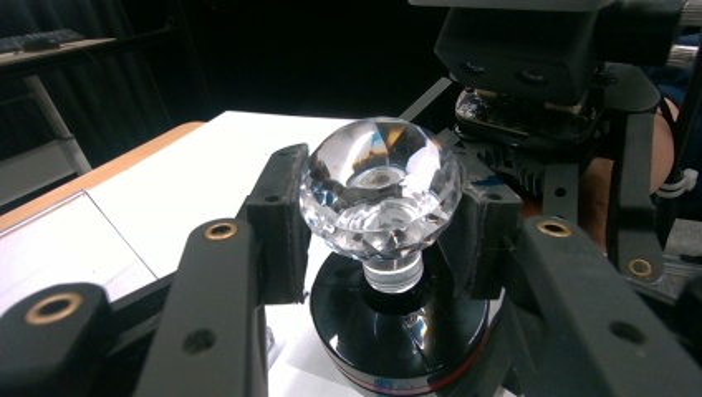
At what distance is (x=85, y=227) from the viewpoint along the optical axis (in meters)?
0.35

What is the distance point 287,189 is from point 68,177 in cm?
183.1

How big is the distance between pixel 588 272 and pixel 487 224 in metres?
0.02

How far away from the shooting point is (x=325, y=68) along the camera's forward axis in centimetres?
114.9

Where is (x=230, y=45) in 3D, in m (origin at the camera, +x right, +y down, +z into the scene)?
(-0.424, -0.546, 1.273)

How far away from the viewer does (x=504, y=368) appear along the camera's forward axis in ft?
0.32

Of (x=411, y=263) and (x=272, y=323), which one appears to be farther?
(x=272, y=323)

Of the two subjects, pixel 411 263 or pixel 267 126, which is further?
pixel 267 126

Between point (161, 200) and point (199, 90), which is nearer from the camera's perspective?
point (161, 200)

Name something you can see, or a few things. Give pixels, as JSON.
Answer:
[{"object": "clear faceted crystal knob", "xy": [381, 187]}]

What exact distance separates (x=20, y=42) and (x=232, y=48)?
2.128 feet

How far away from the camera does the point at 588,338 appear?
1.92 inches

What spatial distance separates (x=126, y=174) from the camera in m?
0.43

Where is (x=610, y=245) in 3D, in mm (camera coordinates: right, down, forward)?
(76, 14, 104)

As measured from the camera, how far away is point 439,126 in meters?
0.15

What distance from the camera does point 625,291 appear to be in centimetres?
5.7

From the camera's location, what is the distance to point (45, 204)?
415mm
